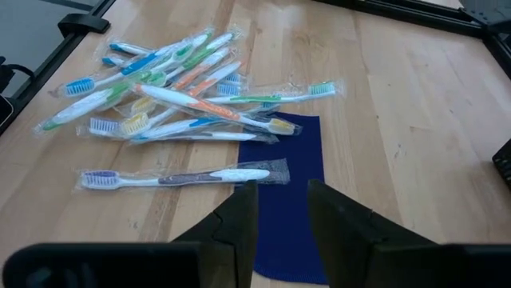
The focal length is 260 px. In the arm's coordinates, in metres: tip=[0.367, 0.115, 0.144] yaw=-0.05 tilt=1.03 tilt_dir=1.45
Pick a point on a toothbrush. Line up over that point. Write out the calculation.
Toothbrush: pixel (100, 179)
Where the gripper would land: (247, 268)
Gap right in the picture ≈ -0.138 m
Gap up in the picture ≈ 0.065 m
Picture right, in the arm's axes = (cos(yaw), sin(yaw)) = (cos(-0.05), sin(-0.05)) = (0.999, -0.050)
Picture up, in the arm's axes = (-sin(yaw), cos(yaw)) = (0.050, 0.999)
Move = gap right × picture right + gap up × picture up = -0.138 × (0.999, -0.050) + 0.065 × (0.050, 0.999) = (-0.135, 0.072) m
Target = tip + move = (0.367, 0.115) + (-0.135, 0.072) = (0.232, 0.187) m
Distance to move = √((-0.135)² + 0.072²) = 0.153 m
Lined up to begin with (within 0.02 m)? 0.153 ≥ 0.02, so no
